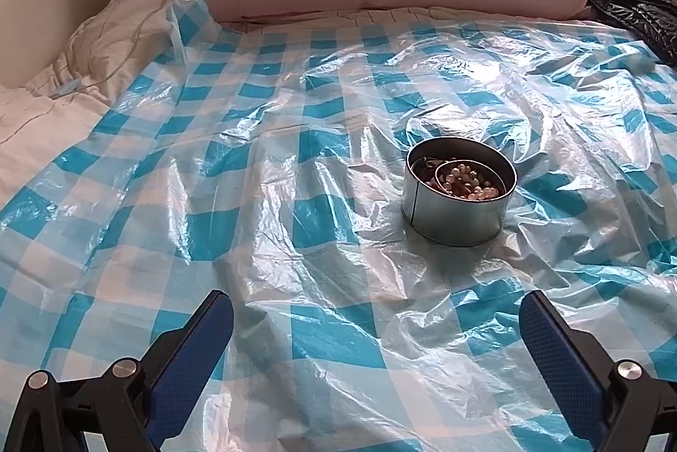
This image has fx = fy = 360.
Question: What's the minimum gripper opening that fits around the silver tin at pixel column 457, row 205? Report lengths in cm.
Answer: Maybe 8.8 cm.

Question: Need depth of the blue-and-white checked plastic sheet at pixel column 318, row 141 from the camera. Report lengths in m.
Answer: About 0.377 m from the camera.

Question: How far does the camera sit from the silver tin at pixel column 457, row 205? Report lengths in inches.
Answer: The silver tin at pixel column 457, row 205 sits about 10.6 in away.

